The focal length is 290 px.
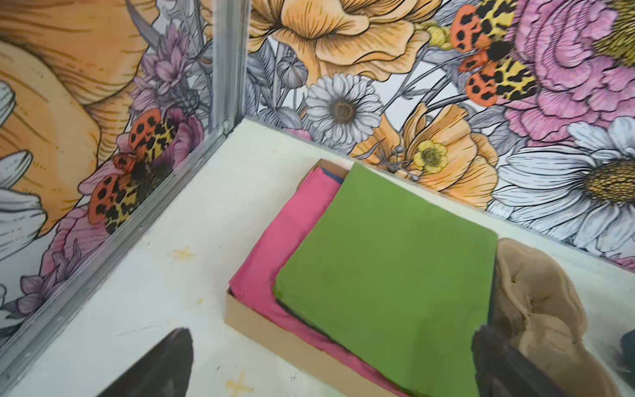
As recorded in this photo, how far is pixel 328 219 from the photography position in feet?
1.10

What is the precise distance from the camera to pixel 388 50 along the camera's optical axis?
39.8cm

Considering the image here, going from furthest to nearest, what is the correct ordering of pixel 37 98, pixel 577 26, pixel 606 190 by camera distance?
pixel 606 190 → pixel 577 26 → pixel 37 98

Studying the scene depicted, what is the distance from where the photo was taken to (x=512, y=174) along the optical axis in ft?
1.51

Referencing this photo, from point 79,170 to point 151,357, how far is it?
27.3cm

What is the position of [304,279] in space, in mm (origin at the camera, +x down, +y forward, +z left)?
(72, 282, 12)

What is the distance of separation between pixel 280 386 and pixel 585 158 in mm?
509

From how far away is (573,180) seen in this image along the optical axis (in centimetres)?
43.9

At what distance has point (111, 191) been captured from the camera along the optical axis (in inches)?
13.19

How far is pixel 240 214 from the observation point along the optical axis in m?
0.37

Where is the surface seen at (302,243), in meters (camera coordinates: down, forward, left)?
(0.044, 0.314, 0.016)

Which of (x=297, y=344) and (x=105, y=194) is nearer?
(x=297, y=344)

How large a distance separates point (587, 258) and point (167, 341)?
642 mm

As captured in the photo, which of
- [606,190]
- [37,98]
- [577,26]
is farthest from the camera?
[606,190]

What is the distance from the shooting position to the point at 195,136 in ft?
1.54

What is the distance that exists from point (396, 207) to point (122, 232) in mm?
326

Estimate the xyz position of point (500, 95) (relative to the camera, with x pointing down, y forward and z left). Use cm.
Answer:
(-13.9, 39.3, -26.4)

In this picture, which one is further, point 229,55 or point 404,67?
point 229,55

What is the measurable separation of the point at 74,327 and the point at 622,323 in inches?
26.15

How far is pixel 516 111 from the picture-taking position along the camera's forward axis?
1.311 ft

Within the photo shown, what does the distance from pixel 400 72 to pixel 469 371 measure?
35.4cm

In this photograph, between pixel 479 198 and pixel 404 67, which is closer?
pixel 404 67

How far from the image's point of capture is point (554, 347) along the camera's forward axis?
285 millimetres
